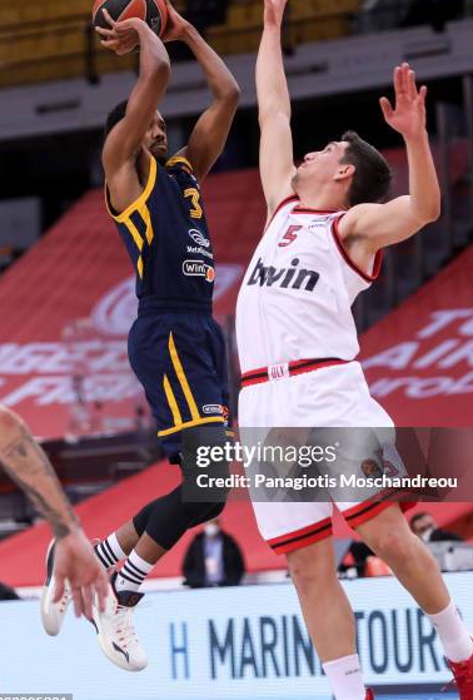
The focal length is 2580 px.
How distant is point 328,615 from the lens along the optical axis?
9.52 metres

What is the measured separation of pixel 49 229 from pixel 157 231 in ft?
91.1

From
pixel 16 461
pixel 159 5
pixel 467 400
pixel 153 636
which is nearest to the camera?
pixel 16 461

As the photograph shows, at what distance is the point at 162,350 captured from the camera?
11.0 metres

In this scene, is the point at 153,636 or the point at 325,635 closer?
the point at 325,635

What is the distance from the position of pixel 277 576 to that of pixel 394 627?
9382mm

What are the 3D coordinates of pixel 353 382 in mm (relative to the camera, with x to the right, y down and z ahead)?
(448, 125, 9903)

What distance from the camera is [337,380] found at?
9.89 m

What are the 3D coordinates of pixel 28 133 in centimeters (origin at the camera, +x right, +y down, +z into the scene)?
(-301, -313, 3733)

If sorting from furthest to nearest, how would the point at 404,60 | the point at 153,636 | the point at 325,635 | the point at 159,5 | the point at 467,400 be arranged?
the point at 404,60
the point at 467,400
the point at 153,636
the point at 159,5
the point at 325,635

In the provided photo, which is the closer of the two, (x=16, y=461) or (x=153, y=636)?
(x=16, y=461)

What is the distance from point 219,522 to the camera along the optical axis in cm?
2383

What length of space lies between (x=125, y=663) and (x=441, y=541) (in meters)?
7.61

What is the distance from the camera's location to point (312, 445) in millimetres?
9801

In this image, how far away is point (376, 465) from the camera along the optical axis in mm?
9720

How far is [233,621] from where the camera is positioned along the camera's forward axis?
47.0 feet

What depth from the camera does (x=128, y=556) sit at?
36.9 ft

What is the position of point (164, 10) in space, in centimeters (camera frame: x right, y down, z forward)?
(-33, -155, 1183)

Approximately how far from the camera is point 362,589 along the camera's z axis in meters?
14.0

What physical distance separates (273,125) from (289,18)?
24199mm

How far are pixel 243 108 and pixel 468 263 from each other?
5.91 m

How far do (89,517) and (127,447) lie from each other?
5.81 feet

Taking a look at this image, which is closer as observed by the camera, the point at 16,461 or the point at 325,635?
the point at 16,461
